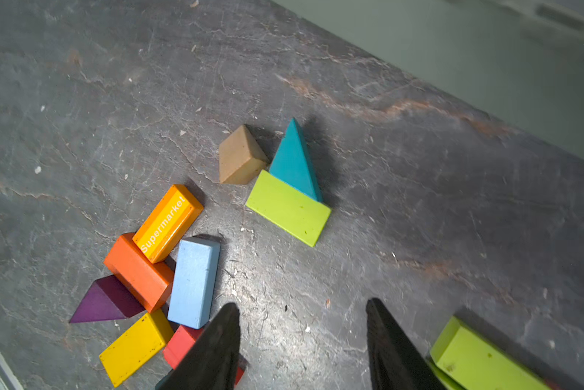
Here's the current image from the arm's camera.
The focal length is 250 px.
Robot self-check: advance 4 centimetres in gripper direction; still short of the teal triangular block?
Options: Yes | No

Yes

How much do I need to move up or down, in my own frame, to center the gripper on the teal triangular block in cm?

2.0 centimetres up

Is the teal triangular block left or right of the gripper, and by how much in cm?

0.7 centimetres to the left

